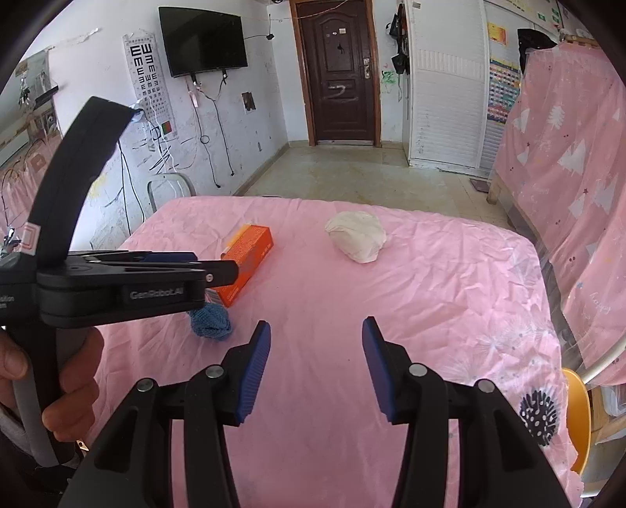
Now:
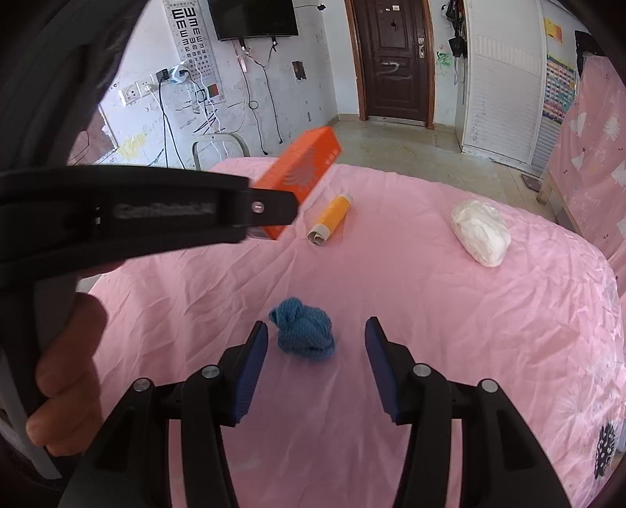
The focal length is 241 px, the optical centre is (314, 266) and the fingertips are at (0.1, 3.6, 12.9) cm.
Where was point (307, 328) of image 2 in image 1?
[204, 313]
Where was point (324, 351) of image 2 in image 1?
[220, 330]
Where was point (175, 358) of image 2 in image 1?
[131, 351]
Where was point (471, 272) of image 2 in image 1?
[347, 270]
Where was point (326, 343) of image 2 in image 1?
[222, 326]
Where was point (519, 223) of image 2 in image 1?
[407, 223]
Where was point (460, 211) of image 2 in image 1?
[328, 222]
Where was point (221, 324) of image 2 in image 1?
[161, 325]
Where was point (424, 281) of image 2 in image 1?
[303, 281]
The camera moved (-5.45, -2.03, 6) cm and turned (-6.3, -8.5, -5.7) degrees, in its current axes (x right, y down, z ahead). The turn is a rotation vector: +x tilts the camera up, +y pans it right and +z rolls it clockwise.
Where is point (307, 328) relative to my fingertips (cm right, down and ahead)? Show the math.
In image 1: (204, 313)
Lens distortion: too large to triangulate
Depth by eye ≈ 11.7 cm
Right of the camera = (x − centre x) × depth ÷ focal length = (307 − 314) × 11.7 ÷ 241 = -0.3 cm
Down from the camera = (y − centre y) × depth ÷ focal length = (328 − 266) × 11.7 ÷ 241 = 3.0 cm
From the fingertips = (right, down, depth) − fingertips = (-0.3, 3.0, 11.7) − (0.1, 3.6, 12.9) = (-0.4, -0.6, -1.2) cm
Between the fingers? yes
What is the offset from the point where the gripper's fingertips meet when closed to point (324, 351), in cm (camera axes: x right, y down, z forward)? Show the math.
In image 1: (220, 330)
Lens distortion: too large to triangulate
Depth by eye ≈ 12.1 cm
Right of the camera ≈ 0.6 cm
Down from the camera ≈ 4.5 cm
From the fingertips = (right, down, depth) − fingertips = (0.6, 4.5, 12.1) − (0.1, 3.6, 12.9) = (0.5, 0.9, -0.8) cm
Between the fingers? yes
